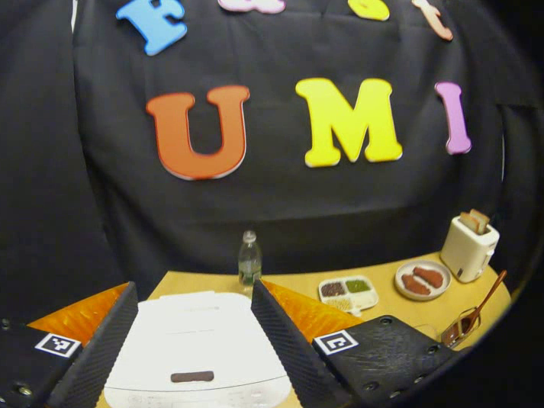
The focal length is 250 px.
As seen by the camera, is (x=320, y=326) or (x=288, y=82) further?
(x=288, y=82)

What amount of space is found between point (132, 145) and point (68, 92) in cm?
31.6

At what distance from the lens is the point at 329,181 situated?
2.226 feet

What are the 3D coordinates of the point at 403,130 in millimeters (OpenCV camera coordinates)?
(437, -237, 660)

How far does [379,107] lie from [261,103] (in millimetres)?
361

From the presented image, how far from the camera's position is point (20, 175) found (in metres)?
0.377

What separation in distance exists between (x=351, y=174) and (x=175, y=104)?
1.807 ft

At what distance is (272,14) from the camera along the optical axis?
1.734 ft

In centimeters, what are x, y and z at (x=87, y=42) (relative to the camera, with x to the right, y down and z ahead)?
(-58.5, -63.5, 46.9)

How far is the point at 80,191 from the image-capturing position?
58.0 centimetres

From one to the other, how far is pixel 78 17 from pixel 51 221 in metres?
0.873

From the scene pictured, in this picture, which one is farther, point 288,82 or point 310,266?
point 310,266

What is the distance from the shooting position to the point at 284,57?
22.81 inches

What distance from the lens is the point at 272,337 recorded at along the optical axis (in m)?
0.114

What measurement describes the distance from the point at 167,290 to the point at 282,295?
571 millimetres

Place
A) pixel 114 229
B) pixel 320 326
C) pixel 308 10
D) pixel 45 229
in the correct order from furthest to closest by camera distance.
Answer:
pixel 114 229, pixel 308 10, pixel 45 229, pixel 320 326

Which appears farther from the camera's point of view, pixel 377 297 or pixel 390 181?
pixel 390 181

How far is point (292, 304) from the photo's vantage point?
0.125 metres

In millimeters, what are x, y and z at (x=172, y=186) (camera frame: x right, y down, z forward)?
(-286, -55, 656)

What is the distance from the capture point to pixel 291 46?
22.42 inches

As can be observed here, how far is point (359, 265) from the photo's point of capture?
2.510ft

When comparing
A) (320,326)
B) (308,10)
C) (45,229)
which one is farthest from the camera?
(308,10)

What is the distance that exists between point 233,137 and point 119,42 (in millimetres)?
549
